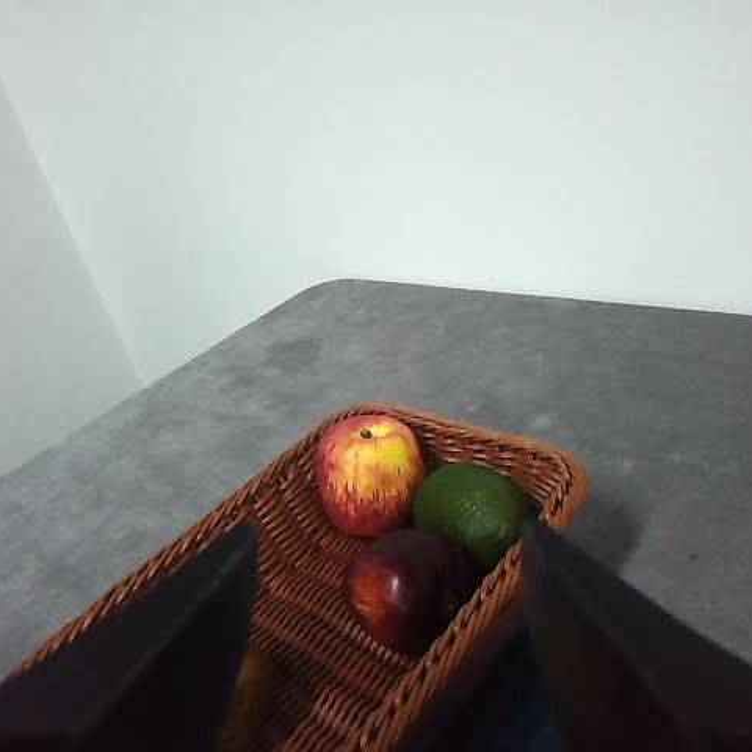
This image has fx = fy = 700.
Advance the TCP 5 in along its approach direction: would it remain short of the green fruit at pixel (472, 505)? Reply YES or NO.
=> YES
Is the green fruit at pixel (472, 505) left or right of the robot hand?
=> Should be right.
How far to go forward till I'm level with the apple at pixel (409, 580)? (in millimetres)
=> Looks like 179 mm.
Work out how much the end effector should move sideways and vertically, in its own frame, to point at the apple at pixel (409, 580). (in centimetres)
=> The alignment correction needed for the apple at pixel (409, 580) in gripper coordinates is 1.1 cm right and 14.5 cm down.
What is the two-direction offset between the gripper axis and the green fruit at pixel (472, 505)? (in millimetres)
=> It's 47 mm right and 132 mm down in the gripper's frame.
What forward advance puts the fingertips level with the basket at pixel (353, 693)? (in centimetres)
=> 17.1 cm more.
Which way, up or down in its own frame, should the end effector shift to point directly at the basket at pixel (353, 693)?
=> For pointing at the basket at pixel (353, 693), the required vertical shift in the end effector's frame is down.
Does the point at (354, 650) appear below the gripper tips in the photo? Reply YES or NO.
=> YES.
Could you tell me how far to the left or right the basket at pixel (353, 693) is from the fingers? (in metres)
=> Around 0.017 m left.
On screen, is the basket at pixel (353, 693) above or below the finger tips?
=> The basket at pixel (353, 693) appears below the finger tips in the picture.
